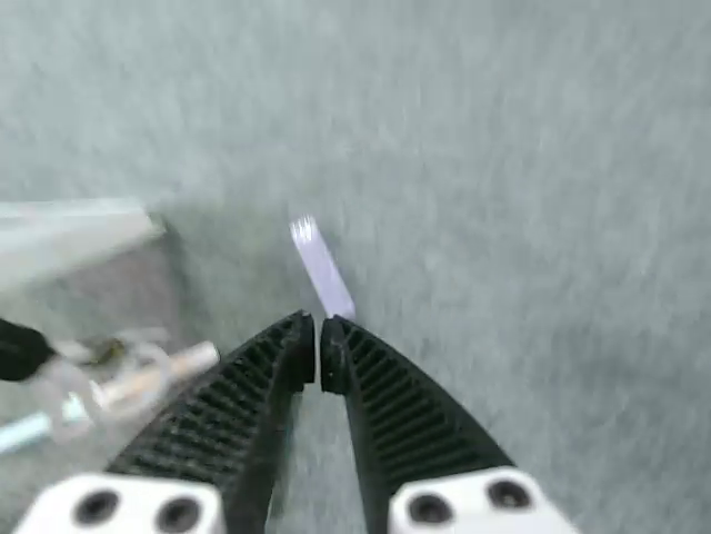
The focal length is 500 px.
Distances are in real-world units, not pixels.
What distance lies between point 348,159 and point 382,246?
0.061m

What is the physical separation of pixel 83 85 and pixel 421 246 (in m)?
0.233

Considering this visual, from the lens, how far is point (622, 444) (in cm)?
26.2

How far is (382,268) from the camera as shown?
0.954 feet

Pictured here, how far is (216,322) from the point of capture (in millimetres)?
287

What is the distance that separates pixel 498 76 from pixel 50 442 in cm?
34.0

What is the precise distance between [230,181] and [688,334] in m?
0.277

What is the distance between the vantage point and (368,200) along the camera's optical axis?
0.994ft

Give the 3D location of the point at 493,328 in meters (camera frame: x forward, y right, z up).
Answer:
(0.280, 0.072, -0.034)

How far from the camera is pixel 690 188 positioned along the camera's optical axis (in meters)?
0.299

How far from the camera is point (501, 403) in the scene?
0.269 metres

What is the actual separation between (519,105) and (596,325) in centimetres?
14.3

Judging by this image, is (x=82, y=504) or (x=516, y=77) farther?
(x=516, y=77)

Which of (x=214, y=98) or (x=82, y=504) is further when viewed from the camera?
(x=214, y=98)

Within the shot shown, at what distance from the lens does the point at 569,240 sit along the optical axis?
0.292 m

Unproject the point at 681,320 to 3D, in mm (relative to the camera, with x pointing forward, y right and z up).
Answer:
(278, 175, -29)

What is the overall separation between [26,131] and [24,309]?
0.108 m

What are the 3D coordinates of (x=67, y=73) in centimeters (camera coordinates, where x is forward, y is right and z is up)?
(31.5, -18.7, 12.2)

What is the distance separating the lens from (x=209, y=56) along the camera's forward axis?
0.322m

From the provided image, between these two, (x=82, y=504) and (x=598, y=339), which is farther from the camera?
(x=598, y=339)

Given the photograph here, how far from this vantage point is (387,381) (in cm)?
11.3
